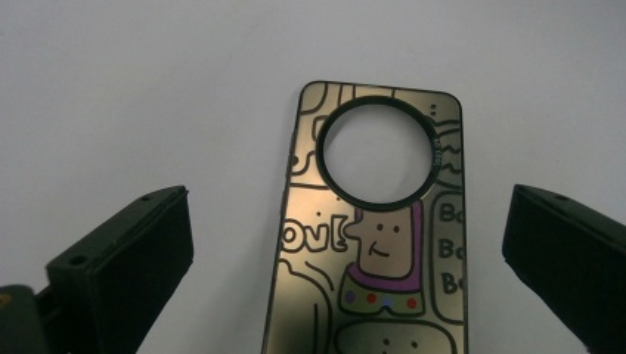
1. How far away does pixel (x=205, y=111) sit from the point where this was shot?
6.5 inches
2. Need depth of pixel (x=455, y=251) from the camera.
5.2 inches
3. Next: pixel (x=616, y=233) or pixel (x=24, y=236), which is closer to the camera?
pixel (x=616, y=233)
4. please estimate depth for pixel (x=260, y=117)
6.5 inches
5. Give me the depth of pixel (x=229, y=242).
5.7 inches
